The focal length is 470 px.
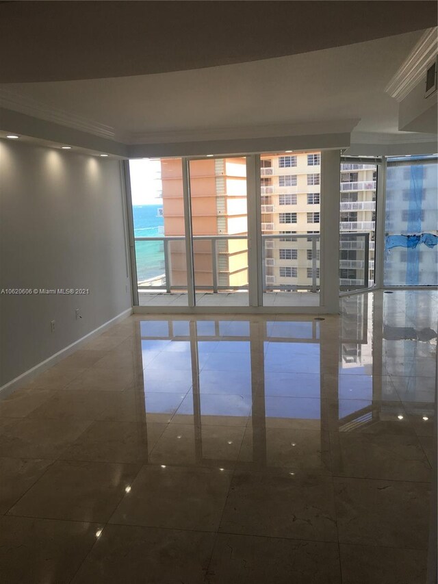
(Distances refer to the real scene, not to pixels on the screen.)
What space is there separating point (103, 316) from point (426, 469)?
14.7ft

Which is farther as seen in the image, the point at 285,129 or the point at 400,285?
the point at 400,285

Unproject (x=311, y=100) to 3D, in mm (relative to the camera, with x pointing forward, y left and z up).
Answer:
(4680, -913, 1894)

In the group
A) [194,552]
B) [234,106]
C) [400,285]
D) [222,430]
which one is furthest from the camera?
[400,285]

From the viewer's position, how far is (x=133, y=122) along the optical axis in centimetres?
554

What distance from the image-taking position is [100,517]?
2.51 meters

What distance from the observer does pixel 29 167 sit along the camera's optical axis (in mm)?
4574

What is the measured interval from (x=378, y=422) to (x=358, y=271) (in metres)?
5.08

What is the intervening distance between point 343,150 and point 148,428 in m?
4.81

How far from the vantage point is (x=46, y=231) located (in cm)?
484

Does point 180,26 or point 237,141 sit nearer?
point 180,26

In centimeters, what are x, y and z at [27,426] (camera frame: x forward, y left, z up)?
(362, 147, -103)

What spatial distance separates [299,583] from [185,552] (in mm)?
543

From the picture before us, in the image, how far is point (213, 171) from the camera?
22.3 feet

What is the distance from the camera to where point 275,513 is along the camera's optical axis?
2488mm

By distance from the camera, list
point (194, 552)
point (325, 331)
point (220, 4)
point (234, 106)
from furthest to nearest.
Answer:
point (325, 331) > point (234, 106) > point (194, 552) > point (220, 4)

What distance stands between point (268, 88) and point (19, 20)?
9.05 feet

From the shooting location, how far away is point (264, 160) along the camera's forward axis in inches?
262

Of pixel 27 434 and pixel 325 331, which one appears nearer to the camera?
pixel 27 434

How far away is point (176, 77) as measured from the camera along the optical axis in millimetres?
3637

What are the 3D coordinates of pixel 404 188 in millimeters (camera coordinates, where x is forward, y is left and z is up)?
(8211, -3234, 1799)

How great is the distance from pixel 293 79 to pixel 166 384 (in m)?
2.85

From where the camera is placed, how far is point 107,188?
6.39 meters
